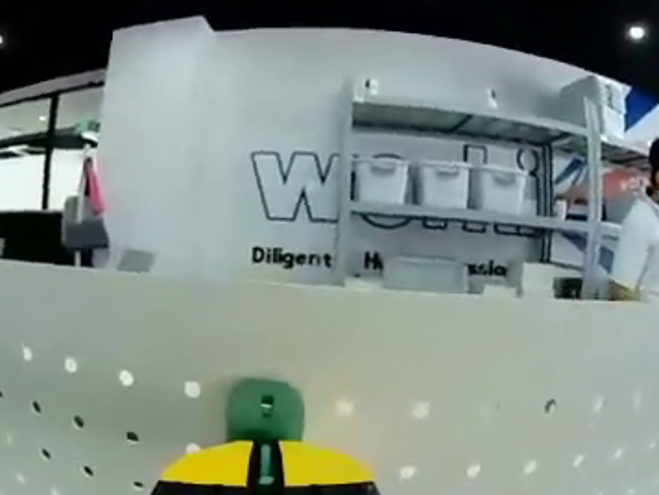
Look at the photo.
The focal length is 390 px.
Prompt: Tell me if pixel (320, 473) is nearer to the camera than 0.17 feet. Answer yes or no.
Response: No.

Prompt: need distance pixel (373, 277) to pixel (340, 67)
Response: roughly 4.7 feet

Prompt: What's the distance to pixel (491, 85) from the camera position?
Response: 8.2 feet or so.

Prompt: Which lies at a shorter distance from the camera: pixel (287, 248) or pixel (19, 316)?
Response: Pixel (19, 316) is closer to the camera.

